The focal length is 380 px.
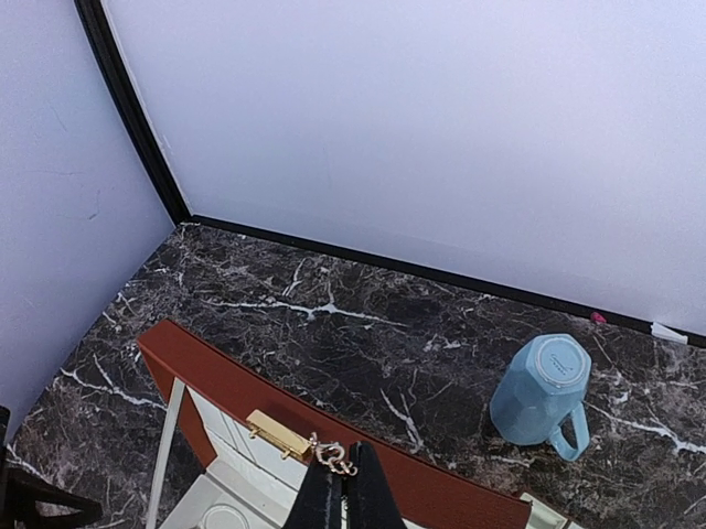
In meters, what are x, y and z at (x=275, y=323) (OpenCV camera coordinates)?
(-0.087, 0.075, 0.478)

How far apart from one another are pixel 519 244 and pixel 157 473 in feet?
1.47

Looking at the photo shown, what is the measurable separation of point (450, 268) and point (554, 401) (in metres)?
0.27

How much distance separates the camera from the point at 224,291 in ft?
1.74

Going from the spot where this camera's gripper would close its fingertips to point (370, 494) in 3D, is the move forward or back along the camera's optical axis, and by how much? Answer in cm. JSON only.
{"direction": "back", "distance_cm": 2.6}

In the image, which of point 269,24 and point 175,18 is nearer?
point 269,24

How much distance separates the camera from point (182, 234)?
0.64 m

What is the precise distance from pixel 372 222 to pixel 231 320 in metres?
0.23

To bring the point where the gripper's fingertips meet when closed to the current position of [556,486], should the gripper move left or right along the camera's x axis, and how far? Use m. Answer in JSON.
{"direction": "right", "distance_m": 0.211}

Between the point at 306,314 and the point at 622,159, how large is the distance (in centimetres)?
41.1

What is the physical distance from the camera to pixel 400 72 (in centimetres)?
34.4

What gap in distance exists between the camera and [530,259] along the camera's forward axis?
1.431 feet

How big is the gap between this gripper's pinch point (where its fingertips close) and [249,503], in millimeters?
248

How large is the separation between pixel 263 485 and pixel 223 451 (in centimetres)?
4.4

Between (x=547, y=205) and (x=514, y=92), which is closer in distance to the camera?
(x=514, y=92)

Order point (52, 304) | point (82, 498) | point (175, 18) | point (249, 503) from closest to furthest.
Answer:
1. point (82, 498)
2. point (249, 503)
3. point (175, 18)
4. point (52, 304)

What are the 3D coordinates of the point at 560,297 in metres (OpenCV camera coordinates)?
(0.294, 0.043, 0.451)

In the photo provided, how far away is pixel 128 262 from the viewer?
0.62 metres

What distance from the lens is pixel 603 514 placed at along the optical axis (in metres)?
0.25

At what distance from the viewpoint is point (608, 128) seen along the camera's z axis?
0.924 ft

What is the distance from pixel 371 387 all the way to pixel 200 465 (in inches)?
8.31

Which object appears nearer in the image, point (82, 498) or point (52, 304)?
point (82, 498)

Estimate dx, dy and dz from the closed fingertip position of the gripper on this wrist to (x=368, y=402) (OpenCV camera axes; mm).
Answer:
(28, 96, 295)

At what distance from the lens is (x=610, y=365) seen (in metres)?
0.36

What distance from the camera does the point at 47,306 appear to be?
479 mm

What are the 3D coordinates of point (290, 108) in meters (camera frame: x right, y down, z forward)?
(-0.064, -0.192, 0.433)

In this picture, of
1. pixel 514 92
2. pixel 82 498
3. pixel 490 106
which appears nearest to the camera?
pixel 82 498
